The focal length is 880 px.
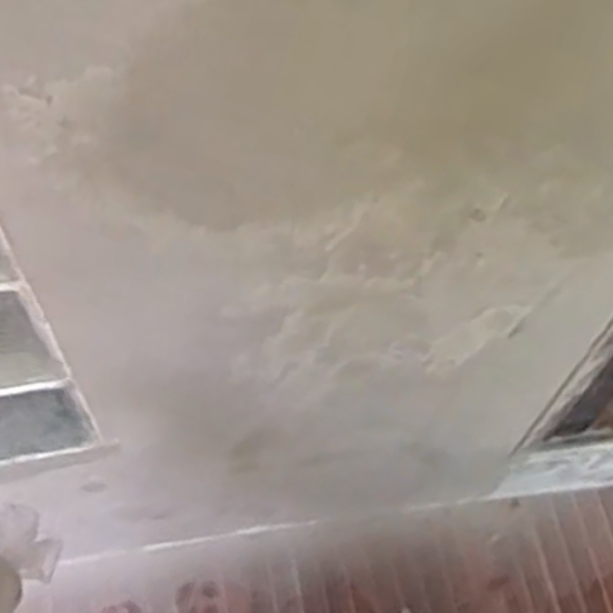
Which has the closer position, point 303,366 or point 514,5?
point 514,5

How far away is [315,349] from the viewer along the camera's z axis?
0.887 metres

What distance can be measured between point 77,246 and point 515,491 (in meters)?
1.042

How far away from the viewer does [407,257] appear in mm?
757

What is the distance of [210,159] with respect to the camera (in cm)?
58.3

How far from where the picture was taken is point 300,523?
1442 millimetres

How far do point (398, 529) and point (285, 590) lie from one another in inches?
7.89

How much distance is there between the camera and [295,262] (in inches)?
28.84

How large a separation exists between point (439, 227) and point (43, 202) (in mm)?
318

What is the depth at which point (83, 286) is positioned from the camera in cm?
69.7

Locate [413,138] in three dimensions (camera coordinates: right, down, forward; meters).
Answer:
(0.072, -0.115, 0.600)

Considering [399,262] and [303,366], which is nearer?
[399,262]

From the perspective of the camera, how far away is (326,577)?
4.696ft

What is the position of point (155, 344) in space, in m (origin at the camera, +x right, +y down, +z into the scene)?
(-0.141, 0.034, 0.817)

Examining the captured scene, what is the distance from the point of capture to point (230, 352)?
854 mm

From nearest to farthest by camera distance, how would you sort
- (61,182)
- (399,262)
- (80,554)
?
1. (61,182)
2. (399,262)
3. (80,554)

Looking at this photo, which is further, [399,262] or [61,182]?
[399,262]

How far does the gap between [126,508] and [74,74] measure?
84.9 centimetres

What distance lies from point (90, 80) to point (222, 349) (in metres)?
0.396

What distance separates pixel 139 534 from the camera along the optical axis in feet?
4.706

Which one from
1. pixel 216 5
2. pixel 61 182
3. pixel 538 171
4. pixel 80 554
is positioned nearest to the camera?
pixel 216 5

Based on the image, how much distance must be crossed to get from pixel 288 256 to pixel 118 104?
0.799 ft

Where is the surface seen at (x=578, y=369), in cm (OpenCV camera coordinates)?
(30.5, 6.7, 104.9)
